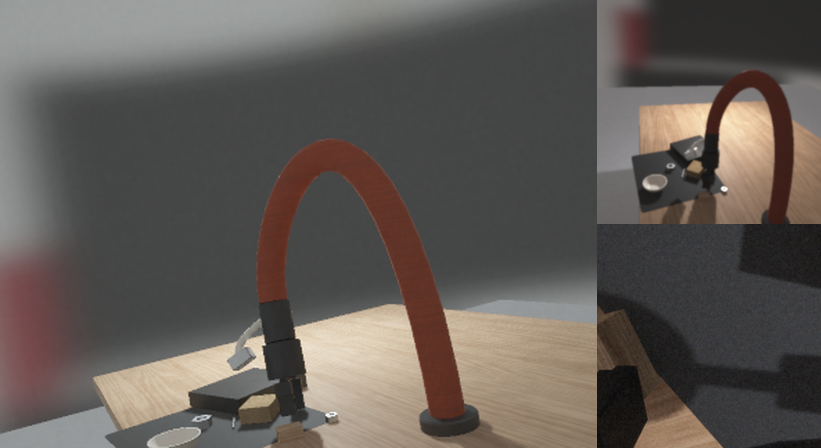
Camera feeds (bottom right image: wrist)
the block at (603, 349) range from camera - 5.1 inches.
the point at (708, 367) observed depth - 5.5 inches.
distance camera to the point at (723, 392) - 5.6 inches.
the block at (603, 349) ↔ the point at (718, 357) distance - 1.9 inches.
